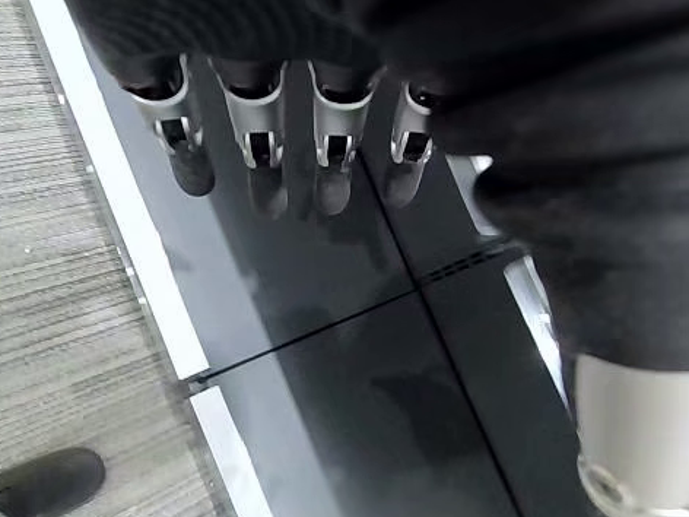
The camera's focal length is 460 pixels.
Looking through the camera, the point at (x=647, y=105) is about 2.0 inches away.
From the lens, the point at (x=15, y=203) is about 20.2 inches away.
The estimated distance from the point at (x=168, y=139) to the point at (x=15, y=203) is 19.4 inches.
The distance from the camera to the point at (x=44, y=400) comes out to 18.3 inches.
